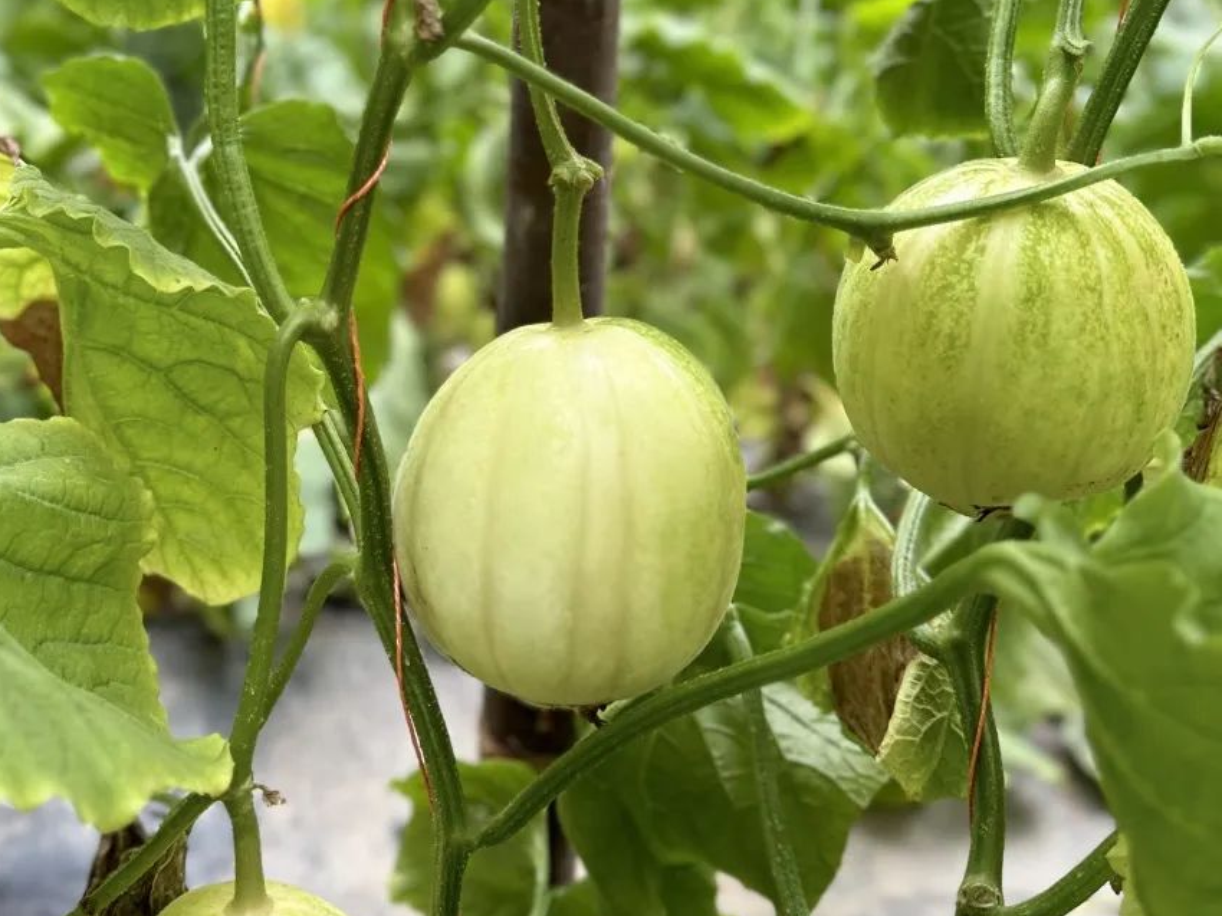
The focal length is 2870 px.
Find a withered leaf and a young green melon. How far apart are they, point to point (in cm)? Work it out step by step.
Withered leaf: at (851, 598), depth ~ 79.8 cm
Young green melon: at (575, 514), depth ~ 61.7 cm
Difference across the image ~ 9.4 cm
Depth difference = 79.8 - 61.7 = 18.1 cm
Distance = sqrt(difference across the image**2 + depth difference**2) = sqrt(9.4**2 + 18.1**2) = 20.4 cm
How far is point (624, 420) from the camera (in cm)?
62.4
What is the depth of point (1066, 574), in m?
0.526
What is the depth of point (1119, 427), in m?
0.639
